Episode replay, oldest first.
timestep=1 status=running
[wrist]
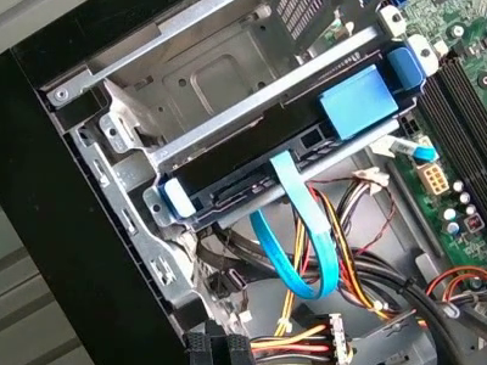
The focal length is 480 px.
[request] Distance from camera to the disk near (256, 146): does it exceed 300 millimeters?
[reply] no
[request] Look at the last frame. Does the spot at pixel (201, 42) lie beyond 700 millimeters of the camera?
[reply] no
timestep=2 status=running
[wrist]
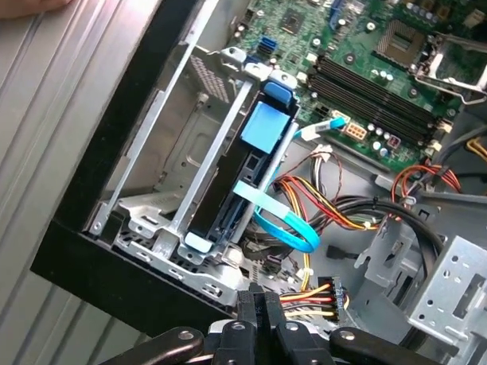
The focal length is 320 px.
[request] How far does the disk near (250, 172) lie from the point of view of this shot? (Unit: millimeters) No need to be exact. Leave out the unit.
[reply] 199
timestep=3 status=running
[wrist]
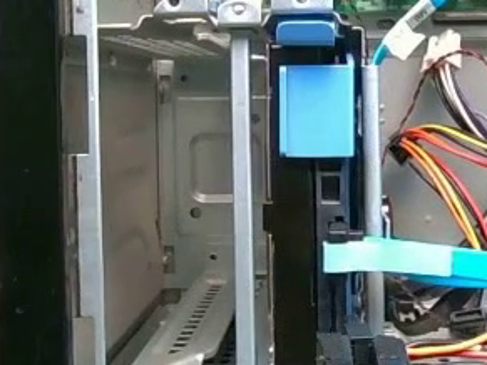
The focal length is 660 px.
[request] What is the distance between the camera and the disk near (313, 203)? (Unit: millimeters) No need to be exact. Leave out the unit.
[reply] 193
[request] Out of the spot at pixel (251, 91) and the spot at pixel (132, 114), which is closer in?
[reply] spot at pixel (251, 91)
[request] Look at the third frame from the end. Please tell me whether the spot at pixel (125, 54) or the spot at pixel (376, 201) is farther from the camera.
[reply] spot at pixel (376, 201)
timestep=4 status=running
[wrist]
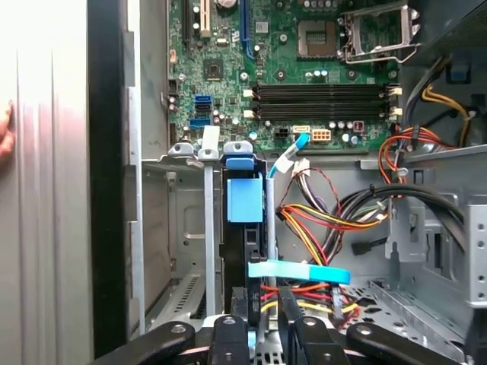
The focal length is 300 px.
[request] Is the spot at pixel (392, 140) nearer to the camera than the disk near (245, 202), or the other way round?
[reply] disk near (245, 202)
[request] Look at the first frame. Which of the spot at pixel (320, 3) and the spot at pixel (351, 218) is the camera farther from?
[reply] spot at pixel (351, 218)
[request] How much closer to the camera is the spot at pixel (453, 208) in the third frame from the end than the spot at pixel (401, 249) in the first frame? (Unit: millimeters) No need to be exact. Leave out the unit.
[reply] 104
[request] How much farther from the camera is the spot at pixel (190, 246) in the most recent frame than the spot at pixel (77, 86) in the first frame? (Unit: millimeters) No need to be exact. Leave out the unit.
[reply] 155
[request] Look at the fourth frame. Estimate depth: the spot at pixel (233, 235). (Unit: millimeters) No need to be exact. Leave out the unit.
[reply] 184
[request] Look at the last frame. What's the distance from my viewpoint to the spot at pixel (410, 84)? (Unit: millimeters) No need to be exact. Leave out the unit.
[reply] 327
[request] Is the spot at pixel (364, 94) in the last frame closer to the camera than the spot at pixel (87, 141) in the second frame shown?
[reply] yes
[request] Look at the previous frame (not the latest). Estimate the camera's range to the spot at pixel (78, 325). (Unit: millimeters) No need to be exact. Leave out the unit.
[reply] 192
